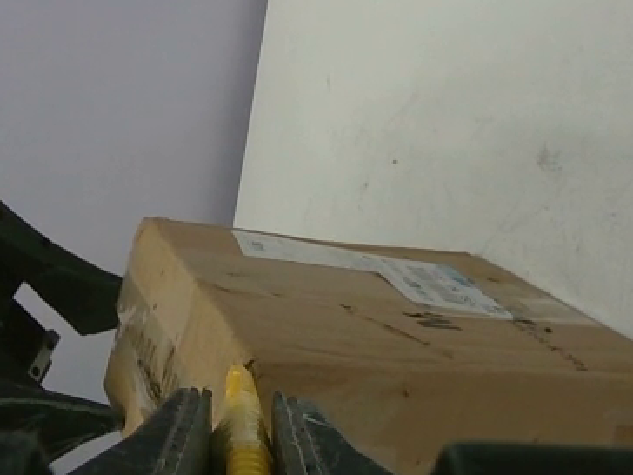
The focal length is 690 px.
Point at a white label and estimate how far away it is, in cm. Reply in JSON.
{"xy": [433, 286], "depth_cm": 34.0}
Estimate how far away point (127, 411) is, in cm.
31.9
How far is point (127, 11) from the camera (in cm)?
79.5
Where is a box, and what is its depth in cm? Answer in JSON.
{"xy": [423, 348], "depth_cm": 25.2}
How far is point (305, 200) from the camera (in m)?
0.652
